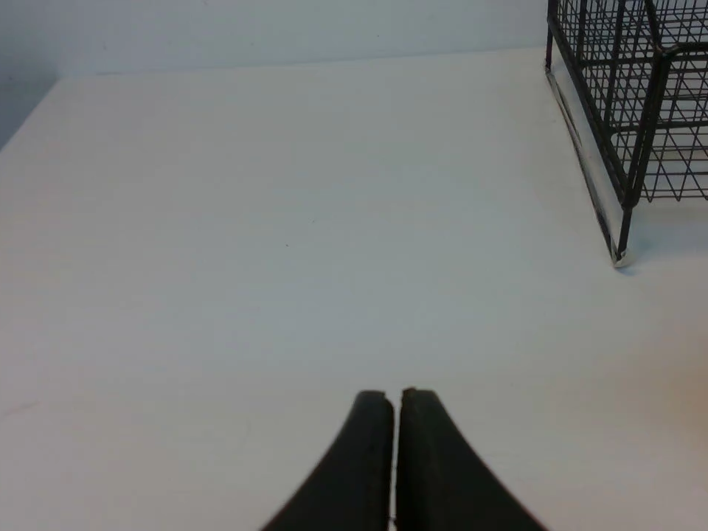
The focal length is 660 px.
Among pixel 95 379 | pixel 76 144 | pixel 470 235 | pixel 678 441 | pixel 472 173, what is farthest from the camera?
pixel 76 144

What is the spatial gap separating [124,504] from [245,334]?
0.095m

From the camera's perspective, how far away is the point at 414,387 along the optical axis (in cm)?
29.5

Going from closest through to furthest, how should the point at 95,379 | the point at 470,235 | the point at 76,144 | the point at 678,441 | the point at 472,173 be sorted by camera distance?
the point at 678,441 < the point at 95,379 < the point at 470,235 < the point at 472,173 < the point at 76,144

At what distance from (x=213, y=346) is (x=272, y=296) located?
0.042 metres

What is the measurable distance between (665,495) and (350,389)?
13.3cm

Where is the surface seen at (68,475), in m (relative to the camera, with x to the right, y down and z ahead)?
(-0.117, 0.086, 0.278)

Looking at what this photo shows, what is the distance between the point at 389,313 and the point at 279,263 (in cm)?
7.3

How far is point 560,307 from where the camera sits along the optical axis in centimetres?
32.4

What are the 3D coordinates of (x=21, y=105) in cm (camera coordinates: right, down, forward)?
(-28.9, -13.9, 59.7)

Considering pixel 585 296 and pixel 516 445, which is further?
pixel 585 296

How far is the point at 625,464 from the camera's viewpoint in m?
0.258

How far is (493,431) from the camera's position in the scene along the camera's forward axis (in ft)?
0.900

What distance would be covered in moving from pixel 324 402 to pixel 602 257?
0.168 m

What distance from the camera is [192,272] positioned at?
367 millimetres

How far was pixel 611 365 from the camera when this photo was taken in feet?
0.968

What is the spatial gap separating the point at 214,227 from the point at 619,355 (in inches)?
9.21

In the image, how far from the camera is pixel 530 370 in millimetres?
296

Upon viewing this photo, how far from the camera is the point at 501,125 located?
0.461 meters

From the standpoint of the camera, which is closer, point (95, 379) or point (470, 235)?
point (95, 379)

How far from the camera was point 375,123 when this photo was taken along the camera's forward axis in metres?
0.476

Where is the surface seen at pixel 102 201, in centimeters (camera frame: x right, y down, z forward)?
(-15.7, -4.0, 42.7)

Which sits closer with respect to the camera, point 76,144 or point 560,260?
point 560,260
